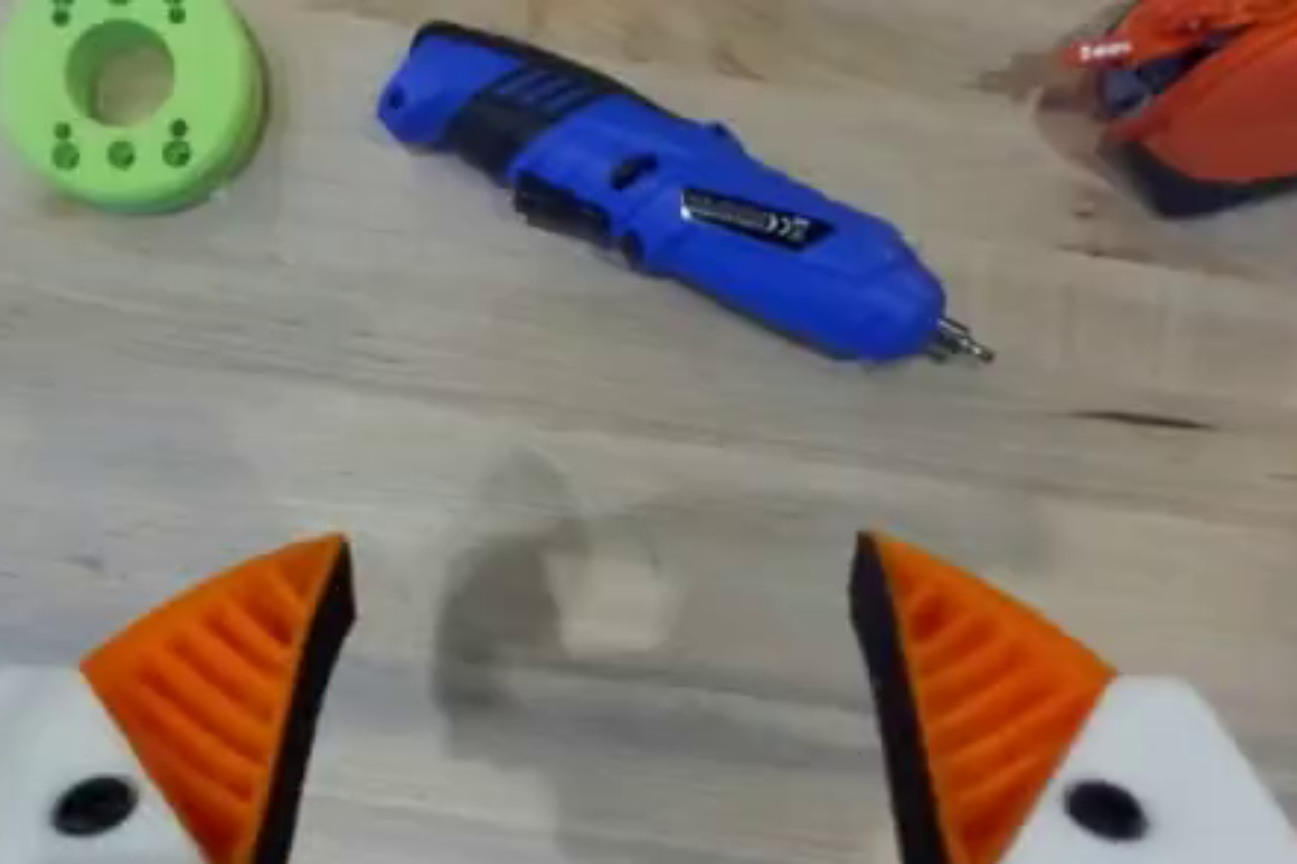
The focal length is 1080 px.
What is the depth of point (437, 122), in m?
0.37
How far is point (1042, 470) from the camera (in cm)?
40.1
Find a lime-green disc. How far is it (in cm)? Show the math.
Position in the image: (145, 166)
Opposite edges: (1, 106), (263, 106)
Apparent size = 263 − 1 = 262 px
Physical size ≈ 8.9 cm
Depth = focal length × physical size ÷ apparent size = 1080 × 8.9 ÷ 262 = 36.7 cm
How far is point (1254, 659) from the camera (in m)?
0.40
